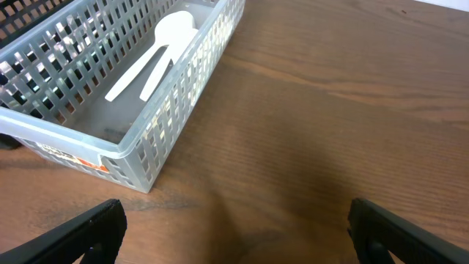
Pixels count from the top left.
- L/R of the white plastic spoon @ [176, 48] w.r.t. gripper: left
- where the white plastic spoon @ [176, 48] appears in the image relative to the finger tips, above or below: above
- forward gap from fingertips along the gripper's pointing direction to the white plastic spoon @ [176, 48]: 0.251 meters
